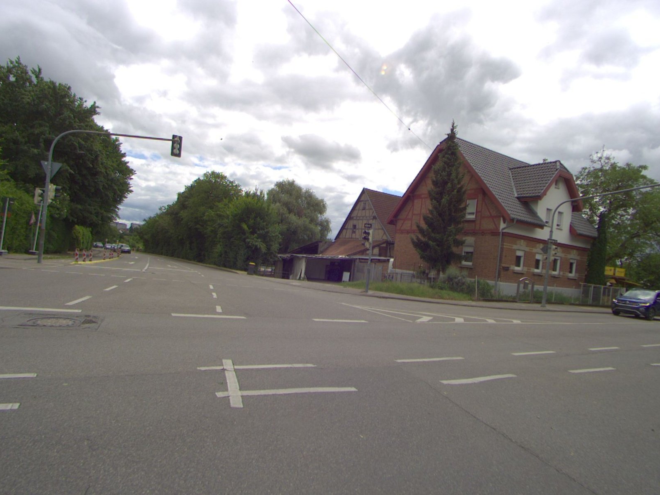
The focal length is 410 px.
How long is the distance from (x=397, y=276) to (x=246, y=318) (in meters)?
25.1

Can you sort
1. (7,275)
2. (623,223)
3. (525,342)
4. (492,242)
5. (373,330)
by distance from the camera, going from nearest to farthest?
(373,330), (525,342), (7,275), (492,242), (623,223)

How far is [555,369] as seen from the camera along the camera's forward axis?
7.20m

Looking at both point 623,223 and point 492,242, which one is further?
point 623,223

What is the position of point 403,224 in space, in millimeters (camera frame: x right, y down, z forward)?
(5910, -1799, 32654)

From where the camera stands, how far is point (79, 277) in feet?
44.8

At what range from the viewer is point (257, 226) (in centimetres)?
3792

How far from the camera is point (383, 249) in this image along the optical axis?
4546 centimetres

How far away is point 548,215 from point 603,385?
23288mm

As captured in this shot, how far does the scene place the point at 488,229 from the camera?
85.0 ft

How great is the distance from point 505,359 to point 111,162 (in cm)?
4631

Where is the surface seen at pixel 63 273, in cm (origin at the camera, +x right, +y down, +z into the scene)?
(-949, 88, 1445)

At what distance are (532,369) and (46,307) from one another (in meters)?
8.75

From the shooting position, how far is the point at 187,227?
63.4 metres

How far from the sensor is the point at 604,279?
2900cm

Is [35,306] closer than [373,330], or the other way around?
[35,306]

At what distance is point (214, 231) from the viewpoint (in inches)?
2059

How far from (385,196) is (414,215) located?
19.9m

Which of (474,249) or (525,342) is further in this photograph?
(474,249)

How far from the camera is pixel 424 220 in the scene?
2562 centimetres

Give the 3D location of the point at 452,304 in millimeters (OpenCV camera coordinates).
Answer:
(5796, 2580, 19160)

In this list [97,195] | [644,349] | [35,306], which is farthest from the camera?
[97,195]

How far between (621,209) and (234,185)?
46.6 m
